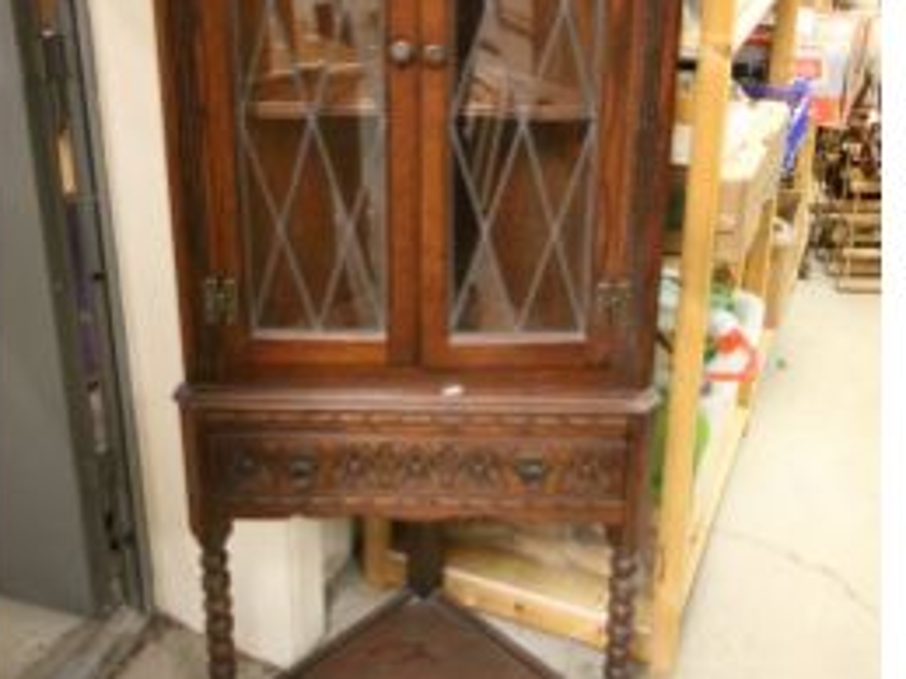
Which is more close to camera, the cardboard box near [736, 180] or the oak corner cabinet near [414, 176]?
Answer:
oak corner cabinet
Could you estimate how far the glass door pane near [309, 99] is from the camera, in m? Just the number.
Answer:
1.90
